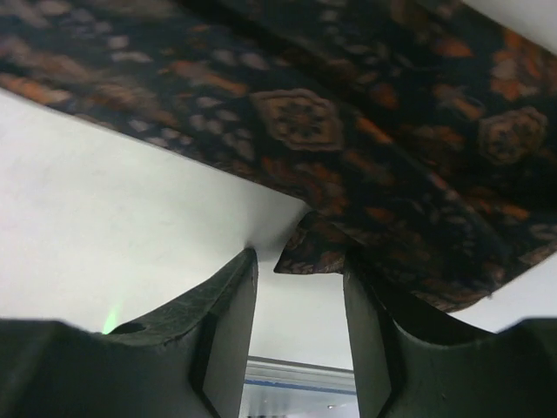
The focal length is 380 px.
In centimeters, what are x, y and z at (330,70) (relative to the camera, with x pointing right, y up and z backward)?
(1.1, 3.0, -8.1)

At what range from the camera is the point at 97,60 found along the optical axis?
0.08 metres

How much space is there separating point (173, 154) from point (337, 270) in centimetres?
7.6

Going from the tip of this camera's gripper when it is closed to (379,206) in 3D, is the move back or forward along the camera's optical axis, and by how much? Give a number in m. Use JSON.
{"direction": "back", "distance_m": 0.046}

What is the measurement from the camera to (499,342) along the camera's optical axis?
0.04 m

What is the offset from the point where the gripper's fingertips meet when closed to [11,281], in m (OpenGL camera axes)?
(-0.129, -0.015, -0.031)

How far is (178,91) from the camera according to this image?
0.09 meters

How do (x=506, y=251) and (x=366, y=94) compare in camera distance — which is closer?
(x=366, y=94)

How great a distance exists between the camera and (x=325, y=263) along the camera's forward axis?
0.14 metres

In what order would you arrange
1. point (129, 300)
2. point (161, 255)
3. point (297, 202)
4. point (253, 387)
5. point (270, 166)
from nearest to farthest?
point (270, 166) < point (297, 202) < point (161, 255) < point (129, 300) < point (253, 387)

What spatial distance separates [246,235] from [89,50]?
7.8 centimetres

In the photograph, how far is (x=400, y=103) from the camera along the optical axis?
0.280ft

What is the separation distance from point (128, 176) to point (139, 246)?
0.143 ft

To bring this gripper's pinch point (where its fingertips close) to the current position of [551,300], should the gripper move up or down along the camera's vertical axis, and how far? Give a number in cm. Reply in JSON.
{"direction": "down", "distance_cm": 2.7}

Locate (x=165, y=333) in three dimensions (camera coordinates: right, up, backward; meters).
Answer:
(-0.019, -0.022, -0.067)

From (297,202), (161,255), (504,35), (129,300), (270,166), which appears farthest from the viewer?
(129,300)

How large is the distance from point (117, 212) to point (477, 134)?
4.38 inches

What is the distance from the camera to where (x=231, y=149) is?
0.313ft

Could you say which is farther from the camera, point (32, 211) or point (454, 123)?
point (32, 211)

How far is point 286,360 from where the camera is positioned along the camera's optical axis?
28.9 cm

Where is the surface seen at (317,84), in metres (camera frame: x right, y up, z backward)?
(0.009, 0.027, -0.082)

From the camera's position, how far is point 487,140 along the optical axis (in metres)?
0.09

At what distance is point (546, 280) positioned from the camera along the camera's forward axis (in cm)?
15.8

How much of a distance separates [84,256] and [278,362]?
0.610 feet

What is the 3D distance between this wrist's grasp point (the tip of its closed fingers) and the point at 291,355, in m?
0.15

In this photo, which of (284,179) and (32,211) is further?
(32,211)

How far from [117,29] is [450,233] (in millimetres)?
96
